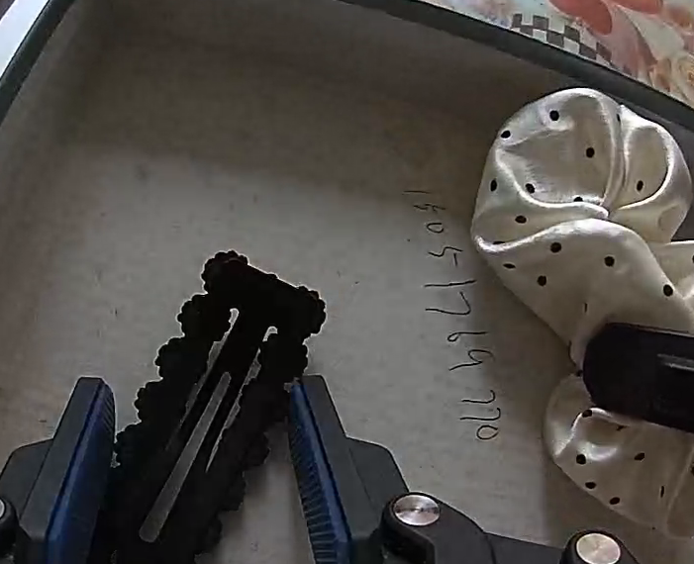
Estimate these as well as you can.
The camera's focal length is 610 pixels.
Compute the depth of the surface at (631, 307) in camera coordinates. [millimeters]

About 123 millimeters from the camera.

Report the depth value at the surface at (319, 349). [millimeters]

About 137 millimeters.

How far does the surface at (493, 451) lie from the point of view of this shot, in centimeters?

Roughly 13.8 centimeters.

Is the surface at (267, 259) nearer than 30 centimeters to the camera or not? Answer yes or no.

yes

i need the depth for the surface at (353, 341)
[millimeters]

That's 139 millimeters.

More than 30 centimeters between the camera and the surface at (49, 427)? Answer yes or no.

no

